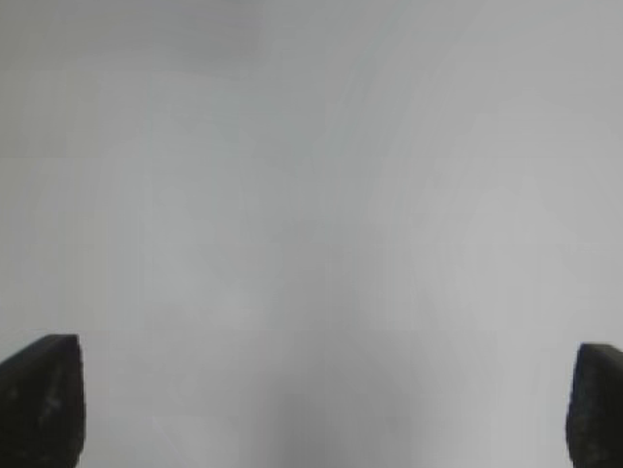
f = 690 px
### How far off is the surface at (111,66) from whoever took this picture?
0.294 meters

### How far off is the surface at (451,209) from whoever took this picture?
0.308 meters

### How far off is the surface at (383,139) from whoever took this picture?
0.300 meters

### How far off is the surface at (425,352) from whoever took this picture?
0.326 meters

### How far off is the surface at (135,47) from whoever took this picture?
0.292 meters

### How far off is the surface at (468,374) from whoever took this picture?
0.328 meters

